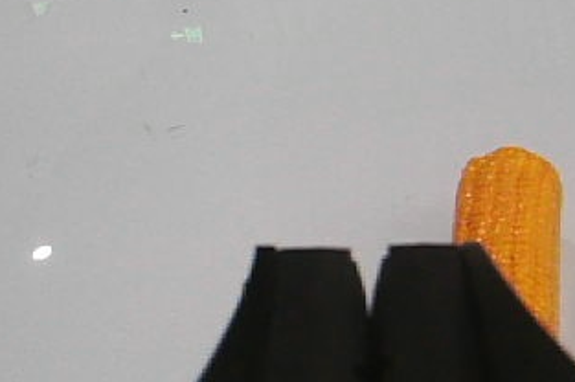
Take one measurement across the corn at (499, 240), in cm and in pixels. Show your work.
Real span ≈ 4.5 cm
Opposite edges: (454, 239), (560, 242)
Span in pixels = √((560 - 454)² + (242 - 239)²) = 106 px
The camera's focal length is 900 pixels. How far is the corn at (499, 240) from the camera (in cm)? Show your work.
Depth = focal length · real span / span in pixels = 900 · 4.5 / 106 = 38.2 cm
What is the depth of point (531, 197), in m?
0.381
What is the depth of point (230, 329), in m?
0.099
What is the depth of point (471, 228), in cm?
36.9
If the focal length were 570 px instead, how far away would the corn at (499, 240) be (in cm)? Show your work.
Depth = focal length · real span / span in pixels = 570 · 4.5 / 106 = 24.2 cm
